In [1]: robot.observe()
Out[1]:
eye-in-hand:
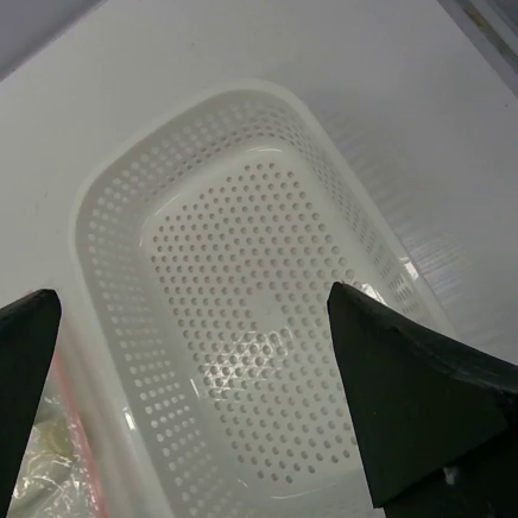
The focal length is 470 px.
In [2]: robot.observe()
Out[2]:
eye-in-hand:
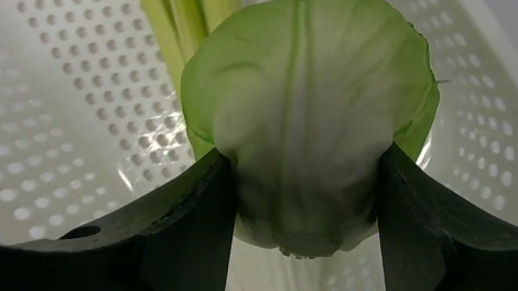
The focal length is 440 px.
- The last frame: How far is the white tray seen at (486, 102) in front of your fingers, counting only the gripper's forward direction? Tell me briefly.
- Approx. 5.1 cm.
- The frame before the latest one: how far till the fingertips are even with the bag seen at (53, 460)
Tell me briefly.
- About 4.7 cm, forward only.
